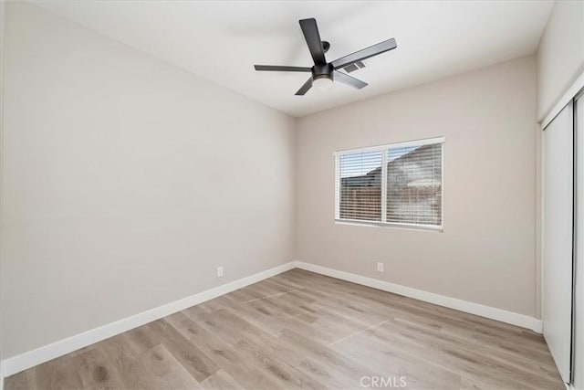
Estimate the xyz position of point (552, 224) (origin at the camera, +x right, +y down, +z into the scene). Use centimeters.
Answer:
(223, 25, 205)

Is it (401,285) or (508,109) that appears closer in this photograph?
(508,109)

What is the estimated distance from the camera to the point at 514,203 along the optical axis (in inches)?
97.0

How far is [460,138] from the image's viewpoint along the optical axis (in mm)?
2766

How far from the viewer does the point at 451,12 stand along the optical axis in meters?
1.89

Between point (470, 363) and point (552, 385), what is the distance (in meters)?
0.46

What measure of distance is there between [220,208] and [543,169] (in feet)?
11.4

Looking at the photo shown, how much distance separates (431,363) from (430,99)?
2.81 m

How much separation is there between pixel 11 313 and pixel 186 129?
2.12 m

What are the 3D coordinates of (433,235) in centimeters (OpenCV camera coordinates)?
(175, 50, 296)

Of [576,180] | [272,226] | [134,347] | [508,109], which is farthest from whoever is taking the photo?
[272,226]

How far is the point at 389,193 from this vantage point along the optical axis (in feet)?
11.1

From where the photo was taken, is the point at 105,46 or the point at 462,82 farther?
the point at 462,82

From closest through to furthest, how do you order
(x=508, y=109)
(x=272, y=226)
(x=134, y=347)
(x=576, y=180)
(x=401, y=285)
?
(x=576, y=180) < (x=134, y=347) < (x=508, y=109) < (x=401, y=285) < (x=272, y=226)

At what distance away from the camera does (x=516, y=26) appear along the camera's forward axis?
2.02 metres

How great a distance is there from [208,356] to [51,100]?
2441 mm

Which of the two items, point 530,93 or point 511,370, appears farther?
point 530,93

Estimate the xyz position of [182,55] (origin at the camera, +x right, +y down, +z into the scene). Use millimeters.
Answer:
(-1148, -1469, 2521)

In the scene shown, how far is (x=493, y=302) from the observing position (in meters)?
2.56

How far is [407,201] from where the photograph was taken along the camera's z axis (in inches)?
126

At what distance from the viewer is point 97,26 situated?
210 cm

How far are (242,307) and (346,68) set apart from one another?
2.81m

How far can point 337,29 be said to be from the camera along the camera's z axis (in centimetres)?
210
